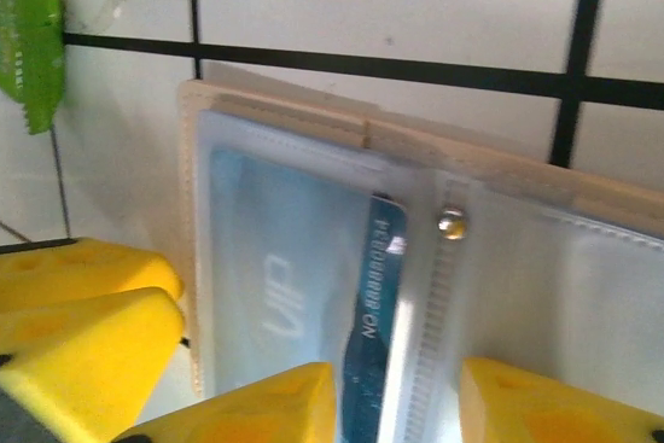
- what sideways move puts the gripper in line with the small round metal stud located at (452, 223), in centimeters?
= right 1.1
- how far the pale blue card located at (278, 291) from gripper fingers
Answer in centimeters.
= 4.5
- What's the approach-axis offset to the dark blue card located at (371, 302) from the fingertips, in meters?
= 0.017
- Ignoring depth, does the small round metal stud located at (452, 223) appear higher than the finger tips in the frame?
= yes
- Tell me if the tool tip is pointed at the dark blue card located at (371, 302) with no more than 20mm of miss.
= yes
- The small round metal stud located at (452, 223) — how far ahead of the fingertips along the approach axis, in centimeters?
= 1.2
